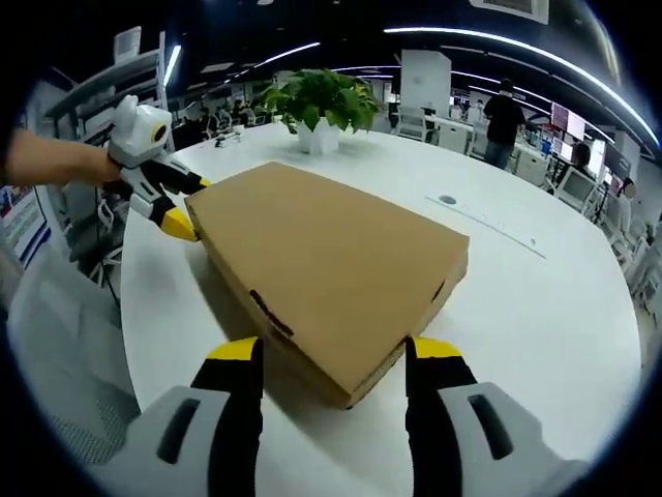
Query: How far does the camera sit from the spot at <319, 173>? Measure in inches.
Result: 20.8 inches
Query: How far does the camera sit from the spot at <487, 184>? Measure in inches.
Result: 20.1 inches
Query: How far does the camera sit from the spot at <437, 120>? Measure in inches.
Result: 97.1 inches
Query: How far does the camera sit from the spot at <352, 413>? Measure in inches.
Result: 5.3 inches
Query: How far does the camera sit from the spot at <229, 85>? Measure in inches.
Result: 183.6 inches
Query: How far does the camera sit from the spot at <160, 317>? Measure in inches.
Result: 7.7 inches
